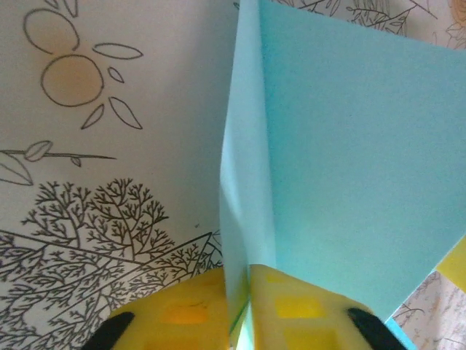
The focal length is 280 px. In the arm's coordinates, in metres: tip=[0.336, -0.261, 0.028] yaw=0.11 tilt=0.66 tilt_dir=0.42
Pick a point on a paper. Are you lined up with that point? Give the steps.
Paper: pixel (115, 87)
Going straight down, the gripper lands at: (240, 279)
Error right in the picture ≈ -0.030 m
Error up in the picture ≈ 0.061 m
Picture right, in the arm's axes = (cos(yaw), sin(yaw)) = (cos(0.11), sin(0.11)) = (0.994, 0.110)
Picture up, in the arm's axes = (-sin(yaw), cos(yaw)) = (-0.110, 0.994)
Move = error right × picture right + error up × picture up = -0.030 × (0.994, 0.110) + 0.061 × (-0.110, 0.994) = (-0.037, 0.057) m
Target = tip + move = (0.336, -0.261) + (-0.037, 0.057) = (0.299, -0.204) m
Length of the move = √((-0.037)² + 0.057²) = 0.068 m
Lined up (within 0.02 m)? 0.068 ≥ 0.02, so no
